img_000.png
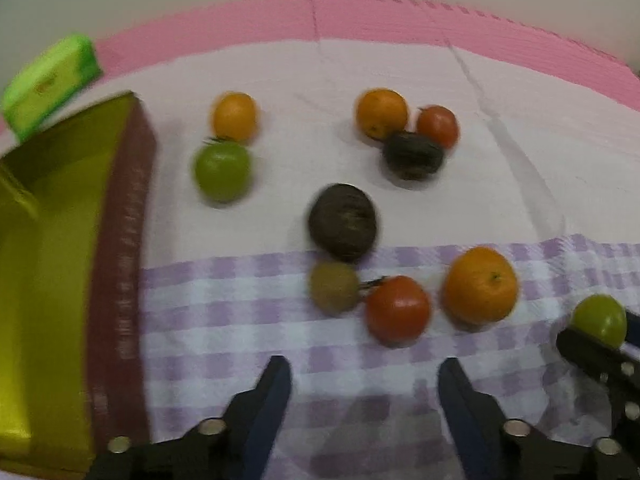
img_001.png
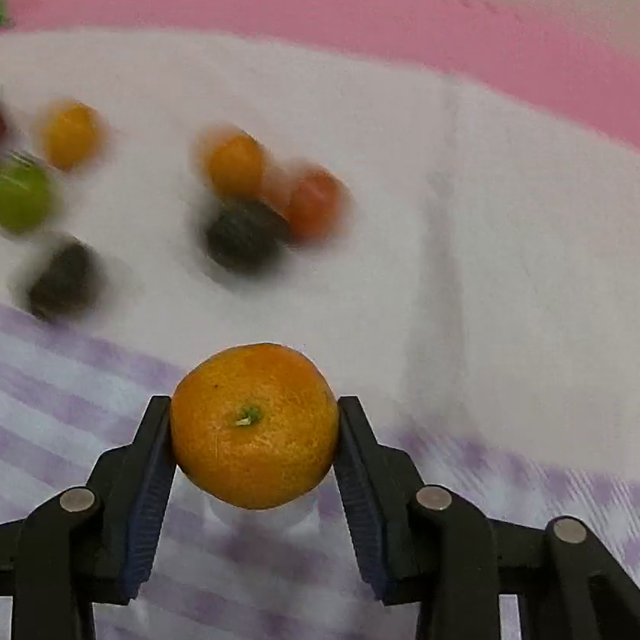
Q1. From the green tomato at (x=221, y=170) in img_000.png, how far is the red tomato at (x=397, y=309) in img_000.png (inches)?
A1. 4.7 inches

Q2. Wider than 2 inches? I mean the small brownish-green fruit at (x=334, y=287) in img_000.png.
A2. No

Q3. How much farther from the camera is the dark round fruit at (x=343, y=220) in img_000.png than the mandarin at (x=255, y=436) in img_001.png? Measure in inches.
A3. 2.4 inches

